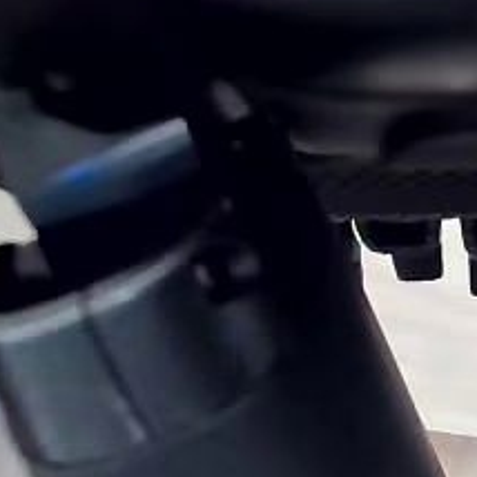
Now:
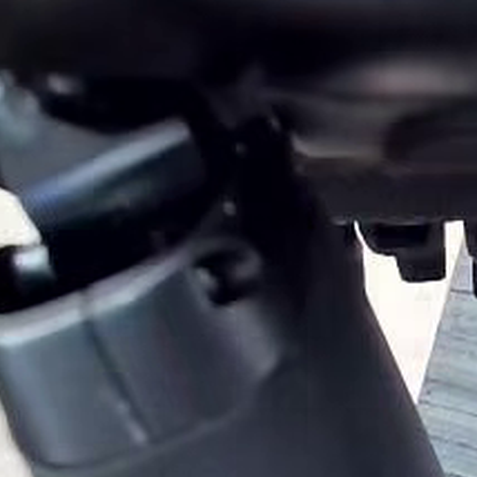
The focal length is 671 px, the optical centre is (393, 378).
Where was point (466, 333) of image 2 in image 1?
out of view
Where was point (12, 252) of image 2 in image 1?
on the gripper
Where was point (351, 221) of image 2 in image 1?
on the gripper
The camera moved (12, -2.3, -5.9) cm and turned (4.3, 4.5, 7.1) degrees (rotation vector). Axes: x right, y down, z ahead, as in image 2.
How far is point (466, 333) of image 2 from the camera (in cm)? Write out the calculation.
In image 1: out of view, so can't triangulate
Depth ~ 68.4 cm
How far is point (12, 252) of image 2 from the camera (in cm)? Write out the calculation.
In image 1: it moves with the camera, so can't triangulate
Depth ~ 5.2 cm
